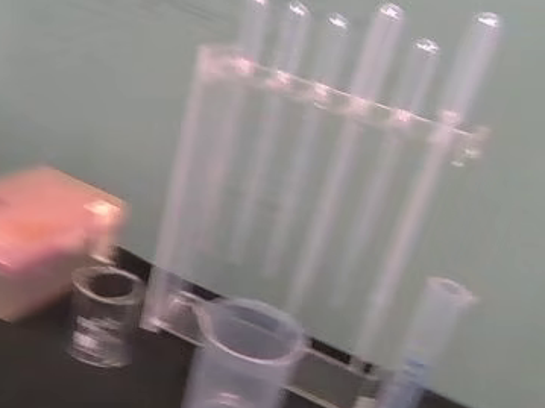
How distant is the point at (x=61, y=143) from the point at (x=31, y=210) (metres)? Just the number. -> 0.439
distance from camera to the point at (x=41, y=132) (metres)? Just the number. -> 0.813
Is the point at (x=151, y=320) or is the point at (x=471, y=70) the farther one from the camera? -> point at (x=151, y=320)
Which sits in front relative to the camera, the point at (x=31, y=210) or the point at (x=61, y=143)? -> point at (x=31, y=210)
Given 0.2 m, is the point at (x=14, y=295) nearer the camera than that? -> no
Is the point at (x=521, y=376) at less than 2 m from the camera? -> yes
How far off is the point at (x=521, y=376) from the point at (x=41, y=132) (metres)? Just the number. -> 0.677
